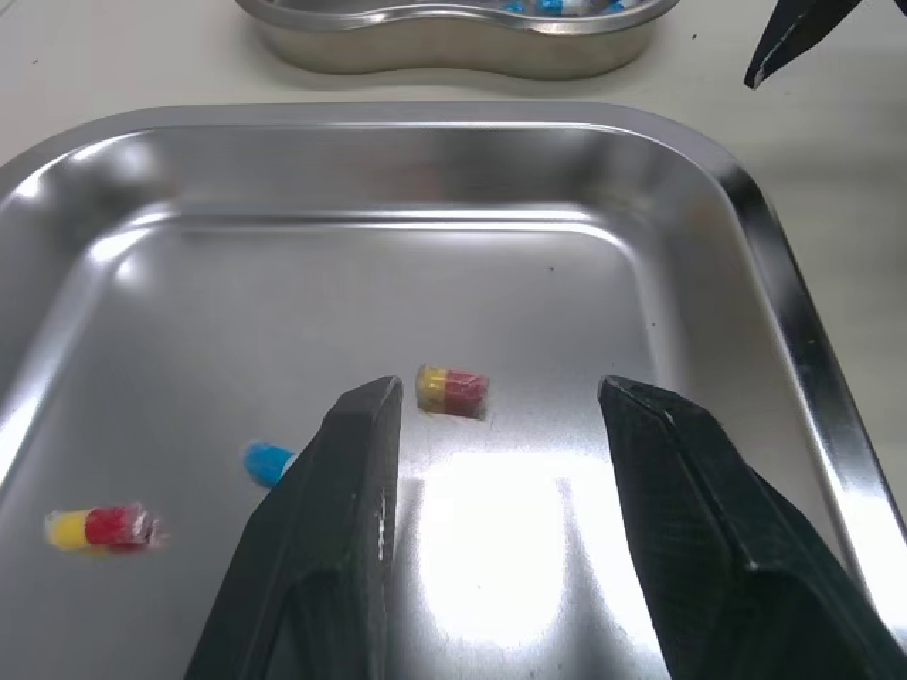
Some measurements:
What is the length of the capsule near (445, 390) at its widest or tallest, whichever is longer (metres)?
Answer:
0.017
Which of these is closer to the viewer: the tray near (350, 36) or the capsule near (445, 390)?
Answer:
capsule
